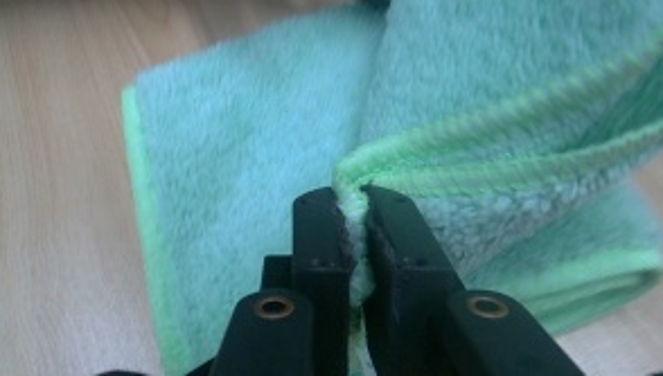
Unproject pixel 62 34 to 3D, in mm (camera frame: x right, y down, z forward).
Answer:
(-118, -67, 209)

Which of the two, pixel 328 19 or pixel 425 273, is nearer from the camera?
pixel 425 273

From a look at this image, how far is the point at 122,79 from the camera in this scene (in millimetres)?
191

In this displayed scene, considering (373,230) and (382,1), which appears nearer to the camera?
(373,230)

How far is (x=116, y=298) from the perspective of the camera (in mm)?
148

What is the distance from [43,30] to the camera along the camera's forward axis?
0.695ft

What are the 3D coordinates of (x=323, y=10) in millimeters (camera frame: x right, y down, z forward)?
(-3, -65, 182)

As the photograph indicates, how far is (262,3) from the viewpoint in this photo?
0.200m

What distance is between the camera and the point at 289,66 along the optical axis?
0.169 meters

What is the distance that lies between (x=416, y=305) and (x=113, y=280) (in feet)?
0.372

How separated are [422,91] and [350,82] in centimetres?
4.6

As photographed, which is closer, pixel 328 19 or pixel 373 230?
pixel 373 230

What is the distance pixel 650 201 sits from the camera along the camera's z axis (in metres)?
0.140

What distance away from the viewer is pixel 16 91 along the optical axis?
0.644ft

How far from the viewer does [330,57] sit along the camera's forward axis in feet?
0.554

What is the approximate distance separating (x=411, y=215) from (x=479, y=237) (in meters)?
0.020

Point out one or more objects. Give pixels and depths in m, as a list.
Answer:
- cloth (458, 100): 0.113 m

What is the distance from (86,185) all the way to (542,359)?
0.159m
